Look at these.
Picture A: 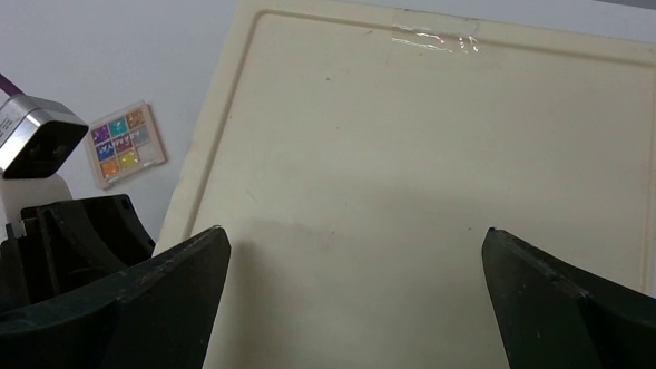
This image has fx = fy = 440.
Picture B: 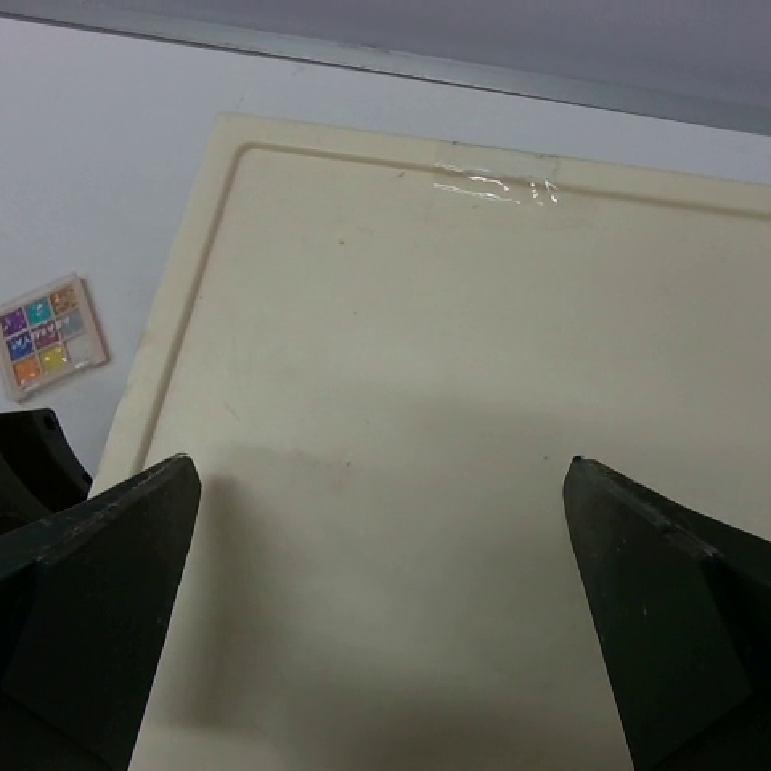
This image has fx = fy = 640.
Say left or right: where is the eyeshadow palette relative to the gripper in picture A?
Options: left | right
left
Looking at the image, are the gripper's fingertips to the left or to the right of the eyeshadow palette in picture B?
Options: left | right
right
